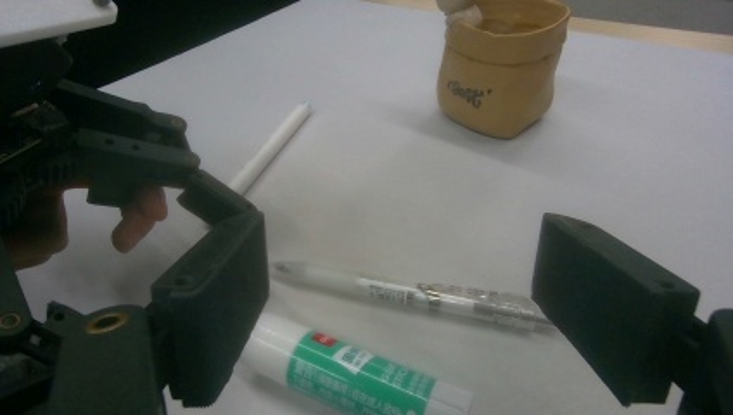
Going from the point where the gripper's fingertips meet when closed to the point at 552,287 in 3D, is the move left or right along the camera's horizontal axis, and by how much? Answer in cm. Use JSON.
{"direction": "right", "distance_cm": 3.7}

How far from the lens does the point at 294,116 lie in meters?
0.32

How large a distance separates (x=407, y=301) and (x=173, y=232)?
0.543 feet

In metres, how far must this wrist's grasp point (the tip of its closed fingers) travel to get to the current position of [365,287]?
0.09

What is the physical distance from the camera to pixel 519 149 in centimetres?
26.7

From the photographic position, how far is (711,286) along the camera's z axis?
0.18 meters

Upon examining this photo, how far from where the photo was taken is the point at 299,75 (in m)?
0.40

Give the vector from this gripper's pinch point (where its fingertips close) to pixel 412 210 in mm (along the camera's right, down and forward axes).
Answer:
(20, -5, 125)

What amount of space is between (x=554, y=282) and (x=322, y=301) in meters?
0.13

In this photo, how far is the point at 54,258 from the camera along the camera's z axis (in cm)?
24.7

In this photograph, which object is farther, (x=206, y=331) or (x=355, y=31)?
(x=355, y=31)

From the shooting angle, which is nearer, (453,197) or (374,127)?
(453,197)

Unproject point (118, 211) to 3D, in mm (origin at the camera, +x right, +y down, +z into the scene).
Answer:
(-181, 3, 274)

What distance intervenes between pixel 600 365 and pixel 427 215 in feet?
0.52

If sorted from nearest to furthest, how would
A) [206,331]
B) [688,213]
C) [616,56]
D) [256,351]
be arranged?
[206,331], [256,351], [688,213], [616,56]

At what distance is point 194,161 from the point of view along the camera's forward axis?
0.18 meters

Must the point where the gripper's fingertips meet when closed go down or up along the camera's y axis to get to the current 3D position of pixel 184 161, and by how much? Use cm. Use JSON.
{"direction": "up", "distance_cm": 2.8}

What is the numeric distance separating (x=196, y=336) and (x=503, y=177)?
224 mm

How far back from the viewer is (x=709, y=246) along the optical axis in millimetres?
192

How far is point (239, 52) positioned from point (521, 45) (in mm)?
364

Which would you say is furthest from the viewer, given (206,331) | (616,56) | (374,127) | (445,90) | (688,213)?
(616,56)

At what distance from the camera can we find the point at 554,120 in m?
0.29

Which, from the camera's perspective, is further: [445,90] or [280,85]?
[280,85]

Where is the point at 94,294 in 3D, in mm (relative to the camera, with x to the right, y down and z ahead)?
(-161, 52, 221)

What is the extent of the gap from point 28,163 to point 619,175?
30.4 centimetres

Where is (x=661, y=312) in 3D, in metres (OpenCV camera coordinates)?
(0.051, 0.018, 0.064)

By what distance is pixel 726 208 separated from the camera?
207mm
